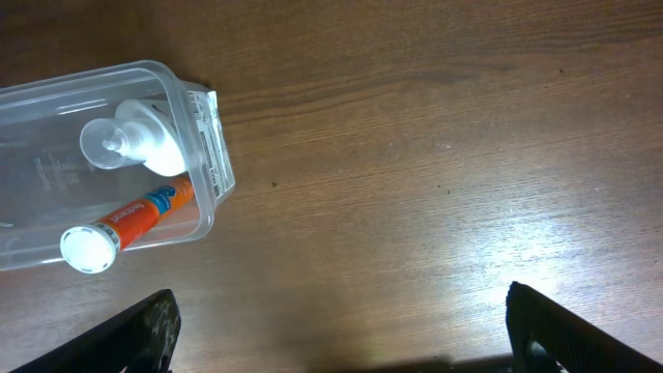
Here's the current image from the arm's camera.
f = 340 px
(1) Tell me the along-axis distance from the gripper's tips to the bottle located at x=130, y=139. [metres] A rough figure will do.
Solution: 0.13 metres
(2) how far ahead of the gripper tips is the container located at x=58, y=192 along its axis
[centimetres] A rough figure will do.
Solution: 25 centimetres
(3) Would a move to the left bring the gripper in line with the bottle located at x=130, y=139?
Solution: yep
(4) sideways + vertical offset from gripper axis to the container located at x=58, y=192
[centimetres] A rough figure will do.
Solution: left by 29 centimetres, down by 8 centimetres
